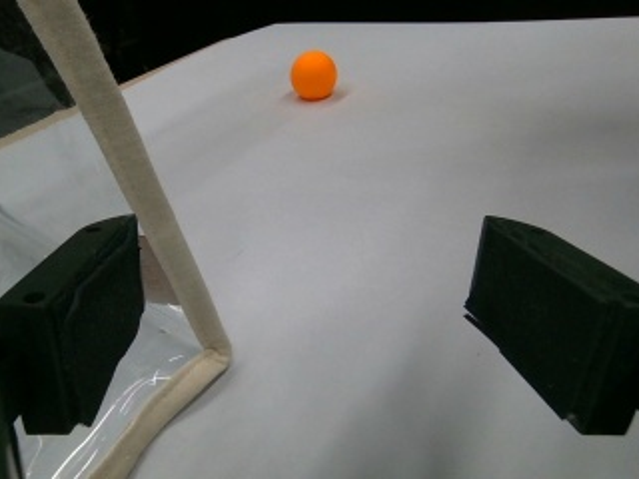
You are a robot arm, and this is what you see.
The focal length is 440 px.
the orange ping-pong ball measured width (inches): 1.5
